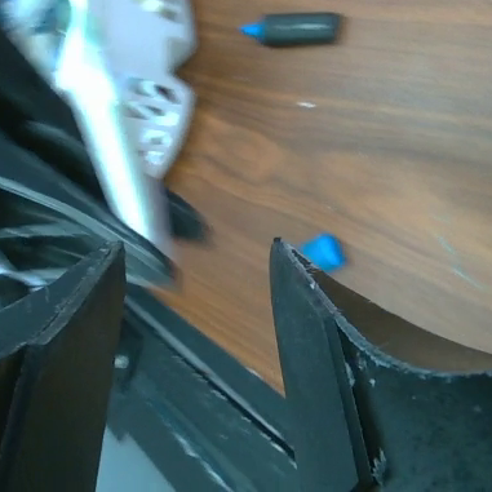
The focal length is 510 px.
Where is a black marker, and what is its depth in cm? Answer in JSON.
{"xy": [302, 27], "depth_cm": 41.3}
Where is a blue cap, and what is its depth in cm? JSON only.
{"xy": [323, 249], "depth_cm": 37.7}
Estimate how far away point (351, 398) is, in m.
0.07
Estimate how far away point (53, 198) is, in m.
0.17
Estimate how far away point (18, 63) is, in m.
0.18
